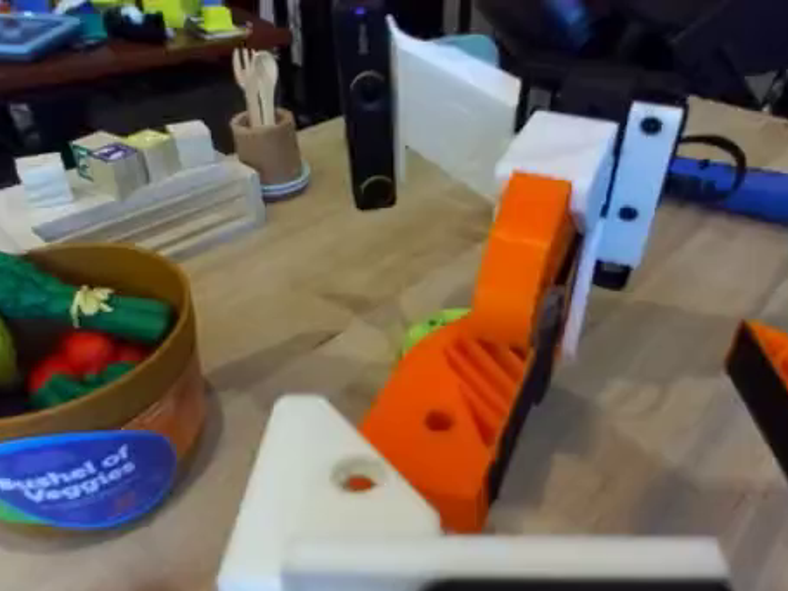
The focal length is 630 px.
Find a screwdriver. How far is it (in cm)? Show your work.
Pixel: (780, 198)
Edge pixels: (755, 218), (763, 170)
Span in the image = sqrt((763 - 755)^2 + (218 - 170)^2) = 49 px
Real span ≈ 4.5 cm
Distance = focal length * real span / span in the image = 630 * 4.5 / 49 = 57.9 cm
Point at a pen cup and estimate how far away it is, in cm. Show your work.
Pixel: (269, 153)
Edge pixels: (237, 153), (297, 142)
Span in the image = sqrt((297 - 237)^2 + (153 - 142)^2) = 61 px
Real span ≈ 5.6 cm
Distance = focal length * real span / span in the image = 630 * 5.6 / 61 = 57.8 cm
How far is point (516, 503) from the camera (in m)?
0.34
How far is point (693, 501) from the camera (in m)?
0.35
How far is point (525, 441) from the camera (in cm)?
38.1
